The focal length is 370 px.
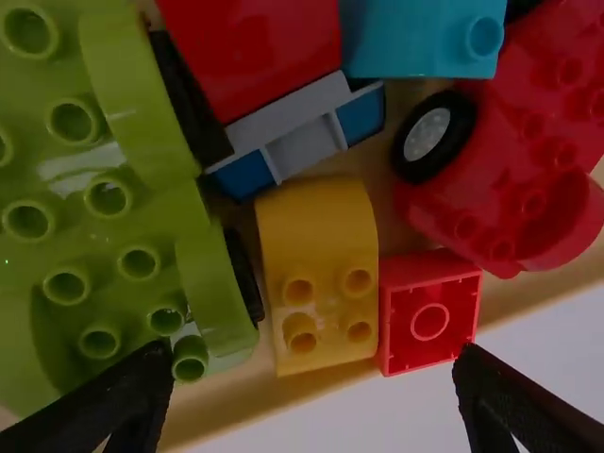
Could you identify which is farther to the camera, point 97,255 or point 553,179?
point 553,179

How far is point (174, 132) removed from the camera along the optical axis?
0.075 meters

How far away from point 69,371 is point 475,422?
9.4 cm

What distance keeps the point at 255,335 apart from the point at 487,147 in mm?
75

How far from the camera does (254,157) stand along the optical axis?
0.091m

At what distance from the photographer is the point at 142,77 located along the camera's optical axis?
70 mm

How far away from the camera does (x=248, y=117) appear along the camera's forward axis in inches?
3.38

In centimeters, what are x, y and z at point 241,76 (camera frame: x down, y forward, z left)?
(-3.3, 7.9, 1.5)

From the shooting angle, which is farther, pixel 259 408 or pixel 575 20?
pixel 259 408

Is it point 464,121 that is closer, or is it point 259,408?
point 464,121

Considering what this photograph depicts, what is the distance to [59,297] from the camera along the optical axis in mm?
81

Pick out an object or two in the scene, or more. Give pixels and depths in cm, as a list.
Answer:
- small red block (429, 314): 11.7 cm
- yellow block (318, 274): 10.1 cm

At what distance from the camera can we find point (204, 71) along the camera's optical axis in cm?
7.6

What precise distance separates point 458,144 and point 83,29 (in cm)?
8.6

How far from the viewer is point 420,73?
3.20 inches

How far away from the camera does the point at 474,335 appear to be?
12.0 cm

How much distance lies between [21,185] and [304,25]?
68mm

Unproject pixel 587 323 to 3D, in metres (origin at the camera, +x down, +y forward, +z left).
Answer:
(0.043, 0.170, -0.129)
